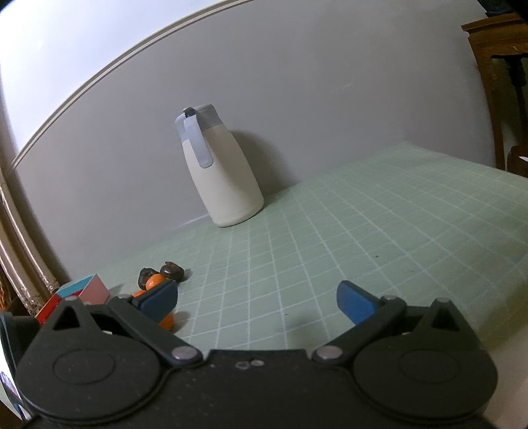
If you covered the half of the photo that does show the dark fruits, which half would stay visible, left or right?
=> Right
Suppose the image is rotated 180 degrees. Which of the dark fruits or the jug would end up nearer the bottom edge?
=> The jug
